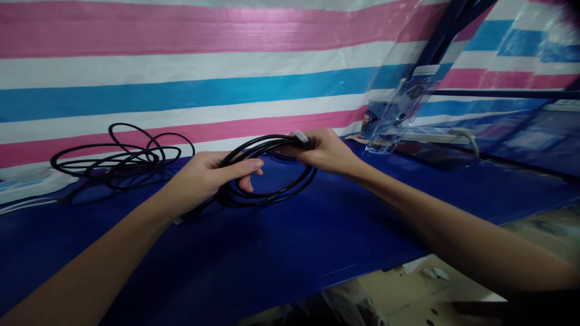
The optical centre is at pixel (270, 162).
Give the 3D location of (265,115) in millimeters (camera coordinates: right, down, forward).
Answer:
(-15, -173, 399)

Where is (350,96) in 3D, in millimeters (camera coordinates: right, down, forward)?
(234, -252, 420)

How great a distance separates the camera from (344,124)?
49.5cm

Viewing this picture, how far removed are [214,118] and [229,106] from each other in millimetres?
59

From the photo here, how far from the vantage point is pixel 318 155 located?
0.165m

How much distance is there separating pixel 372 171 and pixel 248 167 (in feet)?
0.477

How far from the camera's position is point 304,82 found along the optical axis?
38.0 centimetres

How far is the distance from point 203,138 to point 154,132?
12.8 centimetres

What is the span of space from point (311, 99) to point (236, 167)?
391mm

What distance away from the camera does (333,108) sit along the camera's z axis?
0.423 m

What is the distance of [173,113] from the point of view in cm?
38.6

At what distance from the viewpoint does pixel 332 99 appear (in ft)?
1.353

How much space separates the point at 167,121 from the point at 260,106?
0.845 ft

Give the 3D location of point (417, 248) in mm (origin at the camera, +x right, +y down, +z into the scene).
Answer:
(169, 133, 165)

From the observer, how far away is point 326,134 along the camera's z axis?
161mm

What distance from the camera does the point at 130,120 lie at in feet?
1.248

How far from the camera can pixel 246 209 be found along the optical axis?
22.8cm

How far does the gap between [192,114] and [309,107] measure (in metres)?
0.327
